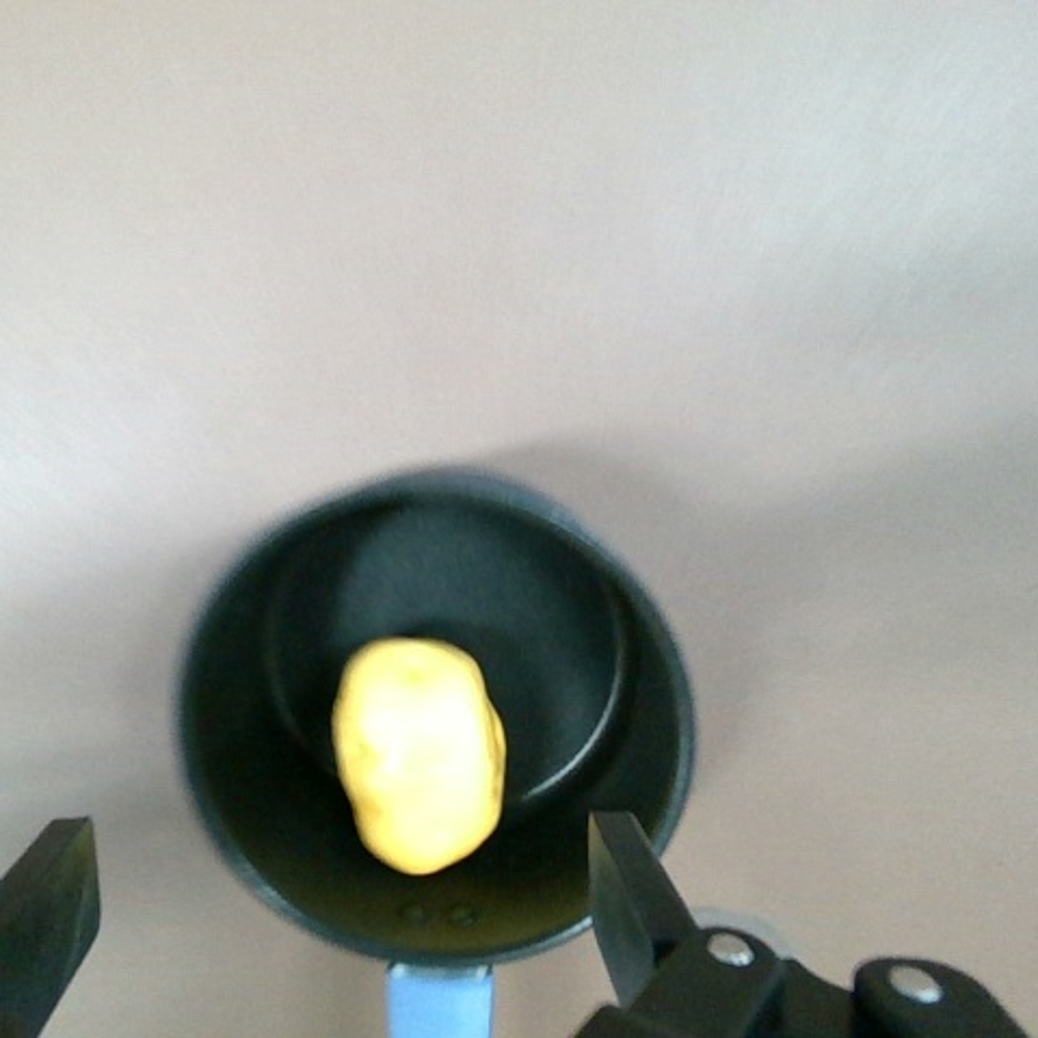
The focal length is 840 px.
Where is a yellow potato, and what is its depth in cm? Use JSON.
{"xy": [416, 723], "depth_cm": 29.7}
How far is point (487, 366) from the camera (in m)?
0.33
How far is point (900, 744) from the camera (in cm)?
33.4
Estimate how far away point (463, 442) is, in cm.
33.1
